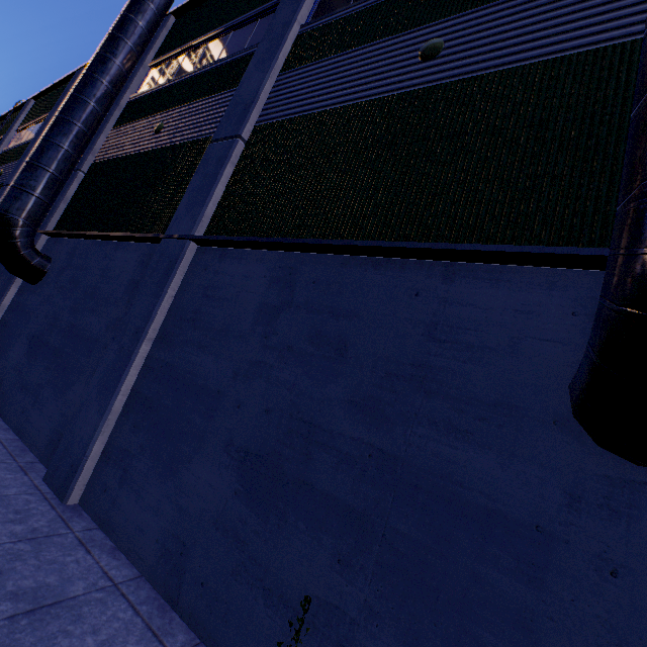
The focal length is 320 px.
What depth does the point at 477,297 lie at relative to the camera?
139 inches

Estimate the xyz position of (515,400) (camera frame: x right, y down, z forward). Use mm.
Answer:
(1794, 724, 3029)

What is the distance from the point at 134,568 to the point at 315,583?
9.09 ft

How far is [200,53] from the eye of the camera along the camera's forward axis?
34.7 ft

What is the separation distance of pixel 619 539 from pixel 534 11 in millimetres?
6428

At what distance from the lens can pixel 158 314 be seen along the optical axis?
5973mm

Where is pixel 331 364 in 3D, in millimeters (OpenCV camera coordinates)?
(95, 516, 4074)

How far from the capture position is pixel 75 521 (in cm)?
490

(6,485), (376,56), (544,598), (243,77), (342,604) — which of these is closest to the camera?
(544,598)

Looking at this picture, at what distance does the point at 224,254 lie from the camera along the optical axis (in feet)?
19.4

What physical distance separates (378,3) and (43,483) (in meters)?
11.0

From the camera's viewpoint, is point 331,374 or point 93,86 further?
point 93,86

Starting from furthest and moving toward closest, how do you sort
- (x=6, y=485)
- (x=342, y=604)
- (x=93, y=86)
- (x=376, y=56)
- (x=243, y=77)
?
(x=93, y=86) > (x=243, y=77) > (x=376, y=56) > (x=6, y=485) > (x=342, y=604)

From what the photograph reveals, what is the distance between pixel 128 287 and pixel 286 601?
6526 millimetres

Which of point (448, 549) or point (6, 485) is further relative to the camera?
point (6, 485)

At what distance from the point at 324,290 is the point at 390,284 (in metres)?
0.96

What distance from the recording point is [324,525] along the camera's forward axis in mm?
3430

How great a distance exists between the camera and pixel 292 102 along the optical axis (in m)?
6.66

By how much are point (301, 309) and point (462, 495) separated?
2.89 meters

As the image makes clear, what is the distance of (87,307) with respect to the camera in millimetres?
7664

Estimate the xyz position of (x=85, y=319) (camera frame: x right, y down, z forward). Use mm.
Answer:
(-5520, -82, 7500)

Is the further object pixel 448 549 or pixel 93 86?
pixel 93 86

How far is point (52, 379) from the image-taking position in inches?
285
